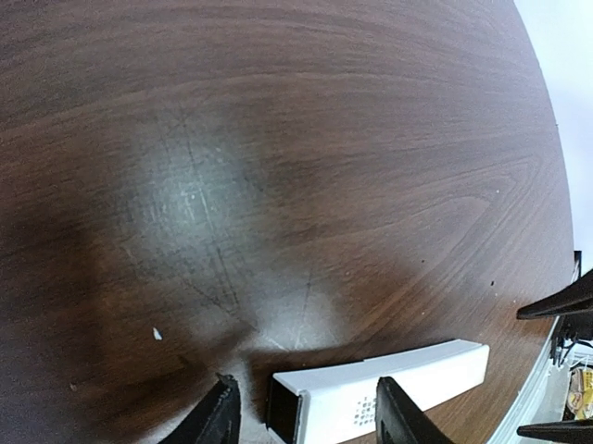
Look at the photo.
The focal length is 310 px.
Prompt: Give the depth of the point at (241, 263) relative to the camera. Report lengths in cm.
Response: Roughly 11.6 centimetres from the viewpoint.

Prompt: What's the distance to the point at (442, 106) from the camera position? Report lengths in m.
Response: 0.198 metres.

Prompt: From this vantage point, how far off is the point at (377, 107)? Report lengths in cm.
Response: Roughly 16.0 centimetres from the viewpoint.

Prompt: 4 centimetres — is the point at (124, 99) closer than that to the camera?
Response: no

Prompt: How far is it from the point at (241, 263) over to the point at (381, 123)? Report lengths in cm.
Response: ~10.7 centimetres

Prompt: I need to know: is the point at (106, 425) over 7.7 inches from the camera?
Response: no

